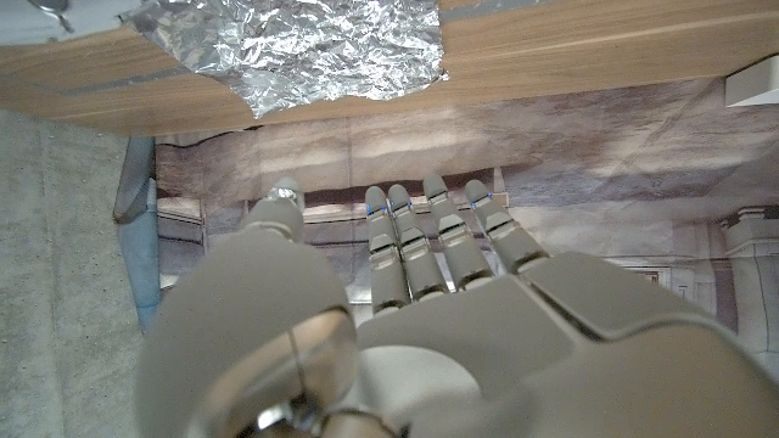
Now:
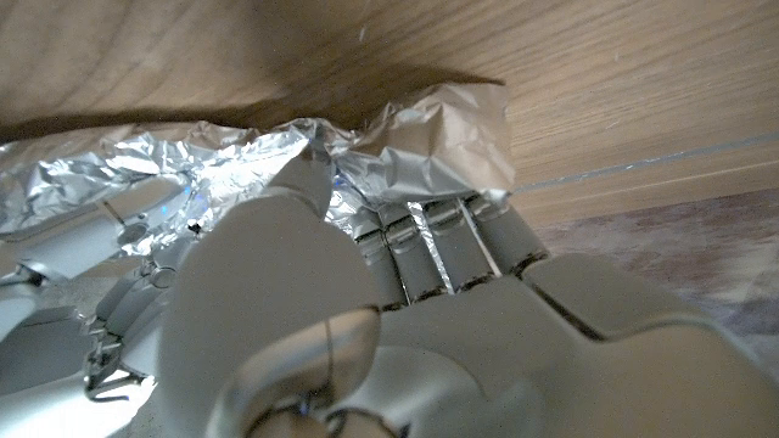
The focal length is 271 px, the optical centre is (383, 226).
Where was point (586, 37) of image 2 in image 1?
out of view
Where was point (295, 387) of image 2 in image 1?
on the gripper
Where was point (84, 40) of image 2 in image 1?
out of view
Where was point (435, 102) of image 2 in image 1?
out of view
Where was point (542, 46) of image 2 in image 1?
out of view
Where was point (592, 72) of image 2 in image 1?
out of view
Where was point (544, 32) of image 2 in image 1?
out of view
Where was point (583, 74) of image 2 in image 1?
out of view
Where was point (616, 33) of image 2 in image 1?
out of view
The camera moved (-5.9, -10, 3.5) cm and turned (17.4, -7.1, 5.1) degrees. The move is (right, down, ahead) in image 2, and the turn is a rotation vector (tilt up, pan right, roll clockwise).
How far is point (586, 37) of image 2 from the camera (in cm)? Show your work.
Match in image 1: out of view, so can't triangulate
Estimated depth ≈ 10.1 cm
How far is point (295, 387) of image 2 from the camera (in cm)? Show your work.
Match in image 1: it moves with the camera, so can't triangulate
Estimated depth ≈ 4.6 cm
